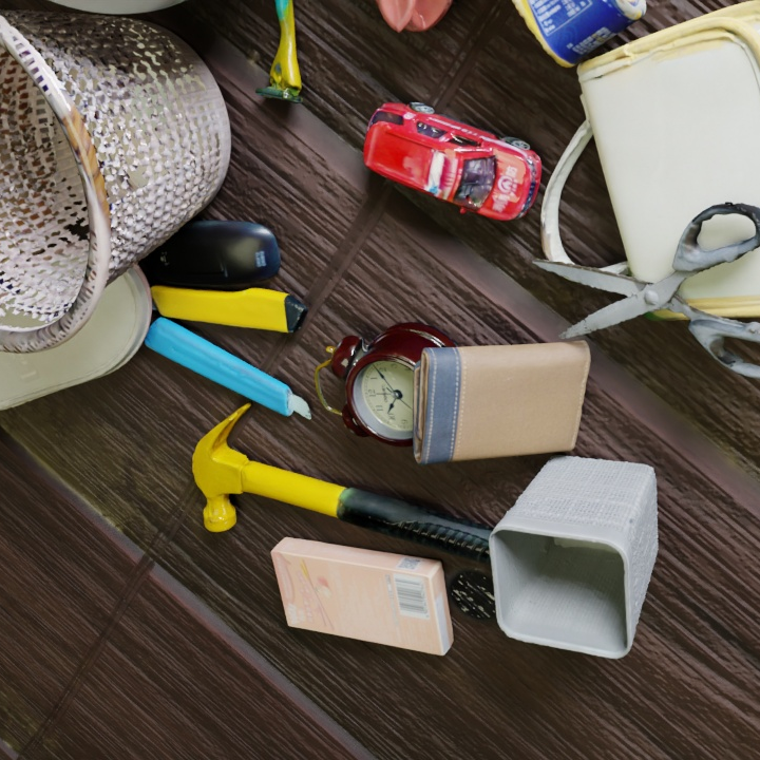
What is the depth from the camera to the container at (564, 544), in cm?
66.0
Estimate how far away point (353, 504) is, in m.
0.783
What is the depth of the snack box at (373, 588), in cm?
84.0
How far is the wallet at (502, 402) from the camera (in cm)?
65.7
